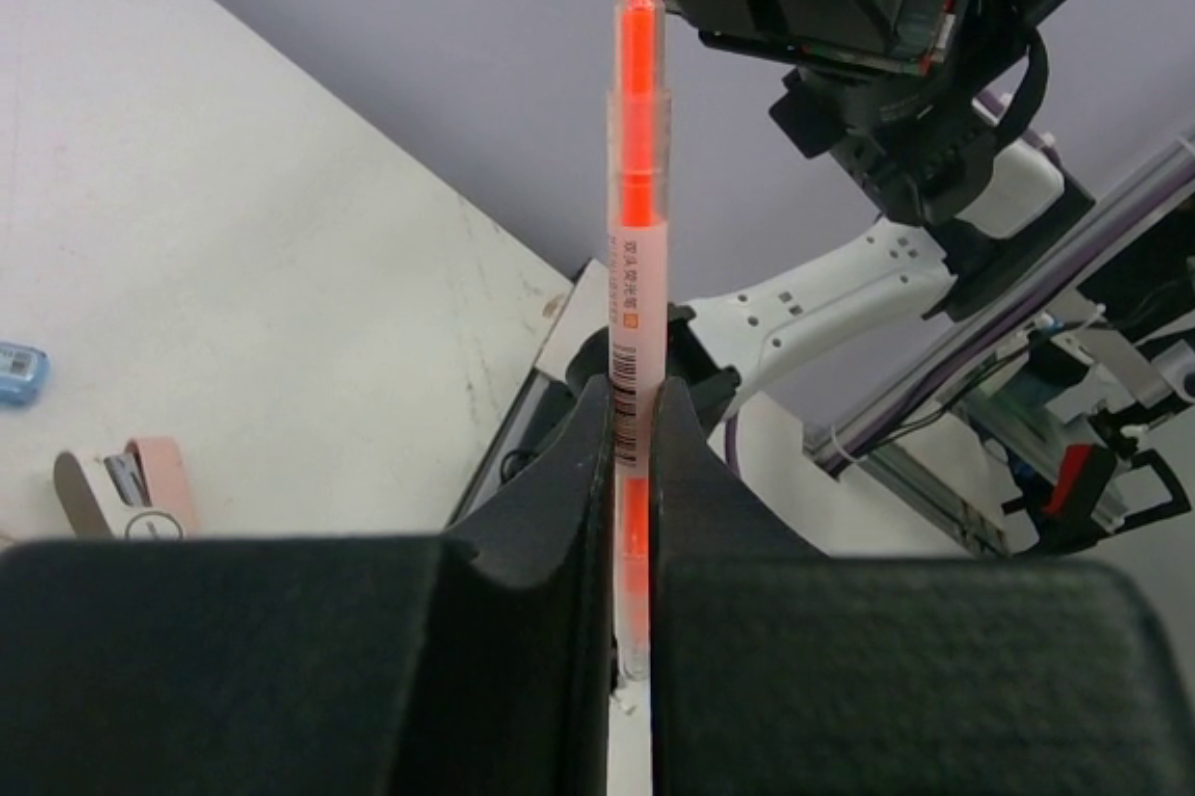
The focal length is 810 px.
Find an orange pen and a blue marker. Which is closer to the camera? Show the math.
Orange pen: at (639, 98), depth ≈ 11.9 cm
Blue marker: at (25, 368), depth ≈ 34.6 cm
Compare the depths: 11.9 < 34.6
Closer to the camera: orange pen
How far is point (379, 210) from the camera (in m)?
0.61
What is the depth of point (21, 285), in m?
0.39
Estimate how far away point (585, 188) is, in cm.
74.1
